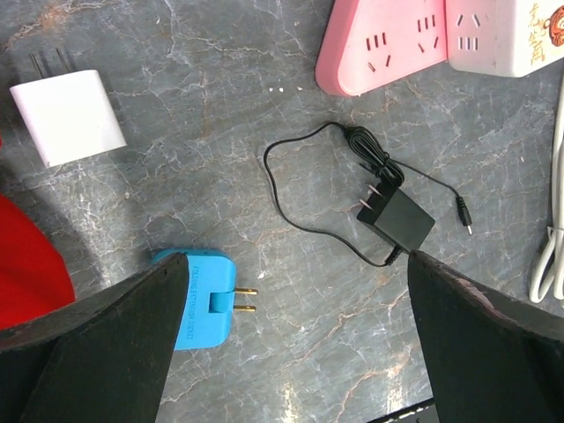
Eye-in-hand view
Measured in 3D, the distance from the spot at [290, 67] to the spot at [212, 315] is 0.176 m.
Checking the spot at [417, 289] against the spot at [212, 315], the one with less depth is the spot at [417, 289].
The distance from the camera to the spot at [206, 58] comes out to 0.242 m.
